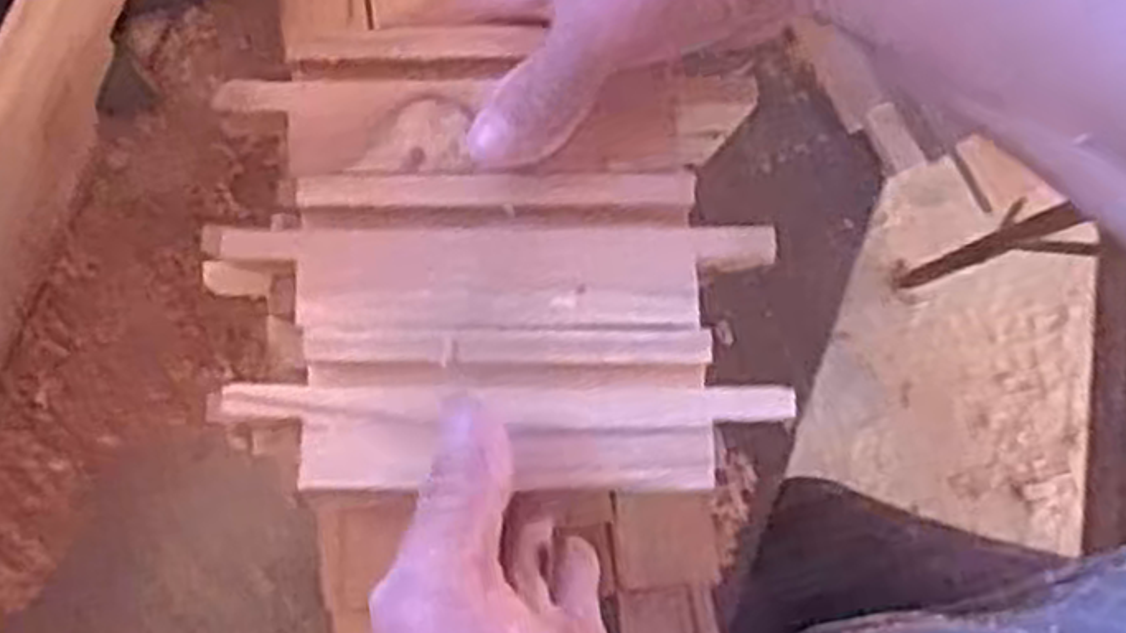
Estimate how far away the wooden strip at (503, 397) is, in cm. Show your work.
Edge pixels: (213, 404), (796, 404)
Physical size ~ 18.5 cm
Apparent size = 796 - 213 = 583 px
Focal length ~ 1250 px
Depth = focal length * physical size / apparent size = 1250 * 18.5 / 583 = 39.7 cm
